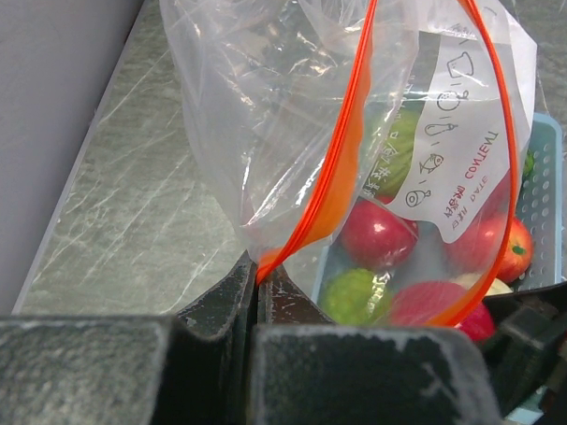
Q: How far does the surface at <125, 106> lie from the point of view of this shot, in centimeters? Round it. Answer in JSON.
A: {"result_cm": 49}
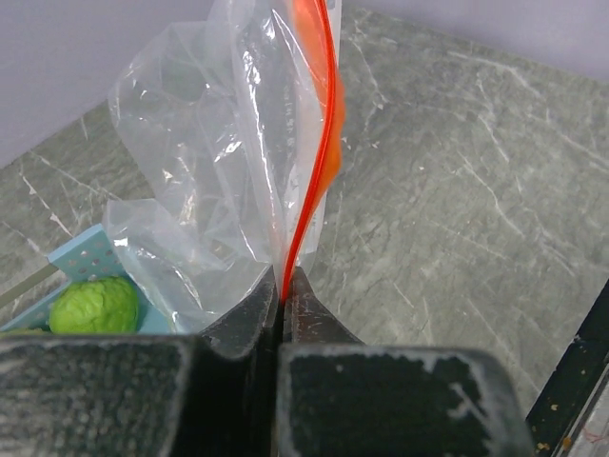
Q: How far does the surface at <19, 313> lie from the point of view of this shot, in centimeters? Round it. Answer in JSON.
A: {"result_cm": 35}
